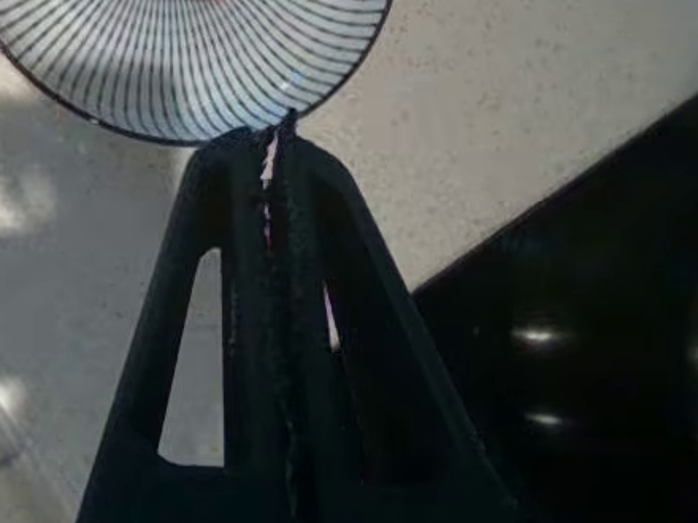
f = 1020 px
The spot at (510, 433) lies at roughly 46.2 cm from the camera.
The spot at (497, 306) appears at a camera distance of 46.0 cm.
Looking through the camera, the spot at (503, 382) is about 46.0 cm away.
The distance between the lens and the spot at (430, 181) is 45.6 cm.
